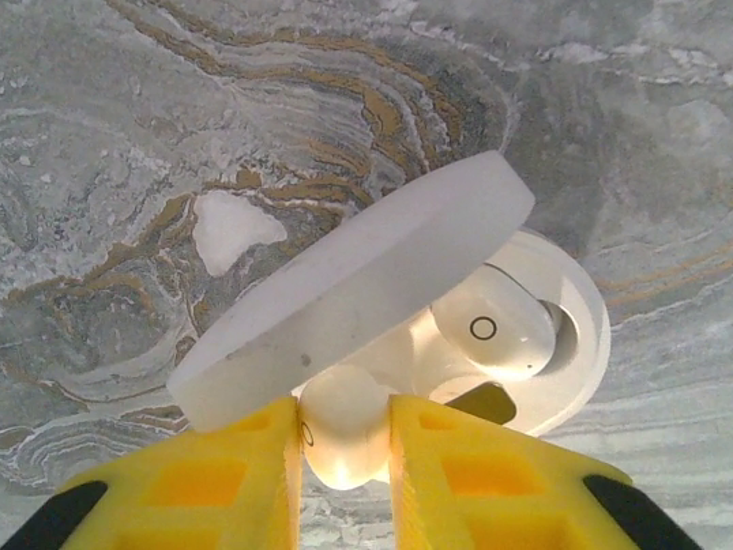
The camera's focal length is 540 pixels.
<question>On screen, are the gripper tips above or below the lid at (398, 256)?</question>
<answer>Below</answer>
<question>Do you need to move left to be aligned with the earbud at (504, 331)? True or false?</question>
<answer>False</answer>
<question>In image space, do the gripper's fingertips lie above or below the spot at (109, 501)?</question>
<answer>Above</answer>
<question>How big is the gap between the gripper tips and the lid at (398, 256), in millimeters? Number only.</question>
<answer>48</answer>
